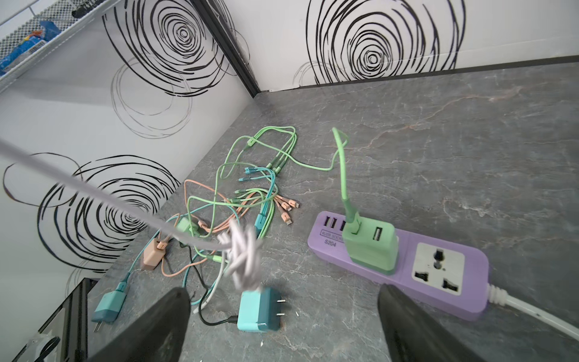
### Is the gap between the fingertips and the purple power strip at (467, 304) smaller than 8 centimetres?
No

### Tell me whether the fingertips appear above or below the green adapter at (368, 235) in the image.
In the image, the fingertips are below the green adapter at (368, 235).

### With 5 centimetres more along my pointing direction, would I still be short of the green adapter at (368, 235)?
Yes

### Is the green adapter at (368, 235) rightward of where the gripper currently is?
Yes

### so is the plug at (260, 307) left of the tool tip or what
Yes

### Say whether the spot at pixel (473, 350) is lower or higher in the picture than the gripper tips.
The spot at pixel (473, 350) is lower in the picture.

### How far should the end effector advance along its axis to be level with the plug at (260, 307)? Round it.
3 inches forward.

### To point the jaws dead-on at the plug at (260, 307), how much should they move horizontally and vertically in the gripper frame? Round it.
1 inch left; 6 inches down.

